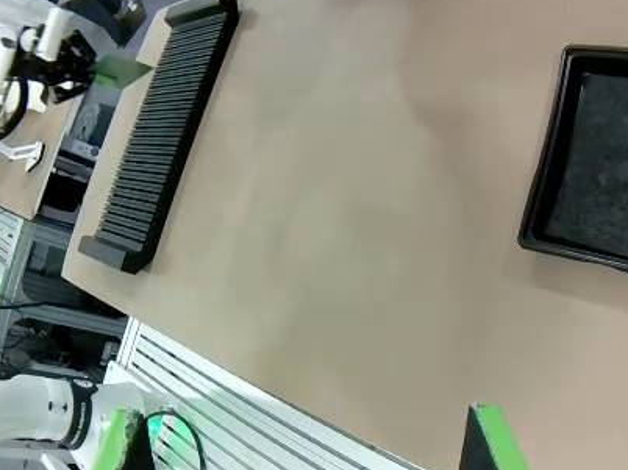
What is the direct line distance between point column 69, row 464 and point column 122, row 244, in inches? Return JSON.

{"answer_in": 23.7}

What is the direct line distance between point column 263, row 211 and point column 35, row 10, in inches? Return JSON.

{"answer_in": 190.3}

What is the direct line distance between point column 2, row 174 and point column 353, row 195, in inches? Return JSON.

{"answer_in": 79.7}

Please tell me the depth of point column 122, row 244 as seen from the camera. In inches, please. Return JSON.

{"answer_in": 33.8}

Report the depth value at point column 2, row 174. In inches, please. Return JSON.

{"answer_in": 82.9}

